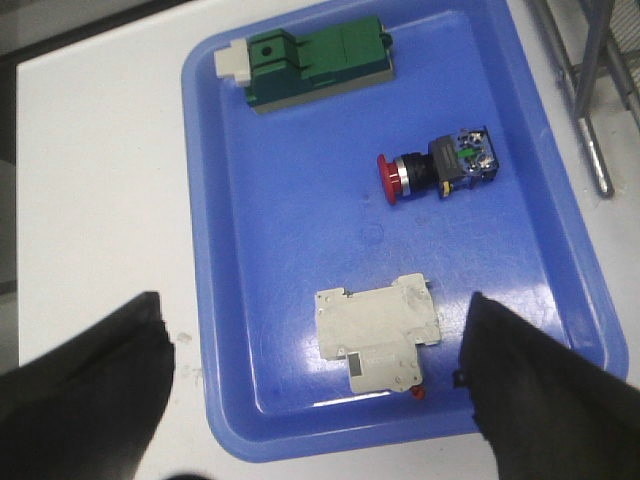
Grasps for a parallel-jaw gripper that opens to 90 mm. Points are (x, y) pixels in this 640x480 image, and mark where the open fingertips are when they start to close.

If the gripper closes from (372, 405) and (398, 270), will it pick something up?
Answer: Yes

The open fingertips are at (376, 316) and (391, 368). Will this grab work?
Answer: No

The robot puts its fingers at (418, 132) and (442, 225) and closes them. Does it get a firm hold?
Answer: Yes

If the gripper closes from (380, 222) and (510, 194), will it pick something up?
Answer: No

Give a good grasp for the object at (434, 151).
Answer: [[426, 140], [449, 212]]

